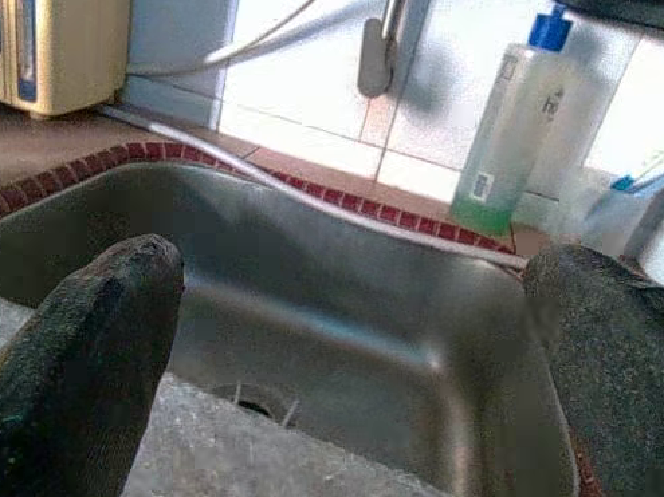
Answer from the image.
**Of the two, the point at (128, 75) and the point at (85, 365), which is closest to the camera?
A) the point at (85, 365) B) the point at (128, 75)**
A

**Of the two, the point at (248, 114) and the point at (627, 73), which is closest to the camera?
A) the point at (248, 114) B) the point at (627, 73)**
B

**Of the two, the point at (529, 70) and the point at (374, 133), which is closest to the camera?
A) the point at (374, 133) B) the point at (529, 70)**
B

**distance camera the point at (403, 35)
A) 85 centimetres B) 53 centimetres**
B

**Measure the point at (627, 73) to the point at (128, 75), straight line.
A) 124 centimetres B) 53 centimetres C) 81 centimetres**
B

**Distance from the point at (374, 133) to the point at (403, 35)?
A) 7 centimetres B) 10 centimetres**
B

